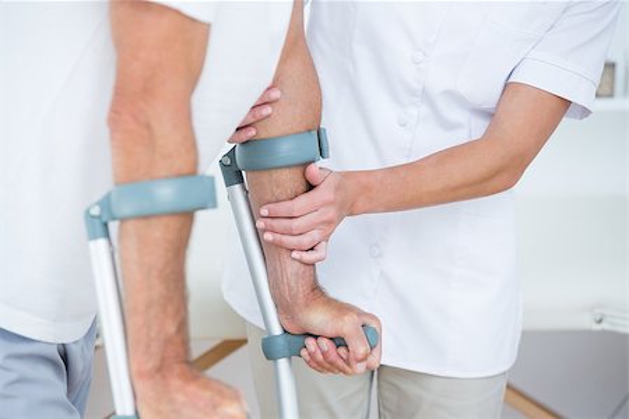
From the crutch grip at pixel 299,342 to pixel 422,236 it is 1 ft.
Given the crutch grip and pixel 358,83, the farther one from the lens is pixel 358,83.
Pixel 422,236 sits 6 ft from the camera.
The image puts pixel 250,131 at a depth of 5 ft.
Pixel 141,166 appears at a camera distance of 4 ft.
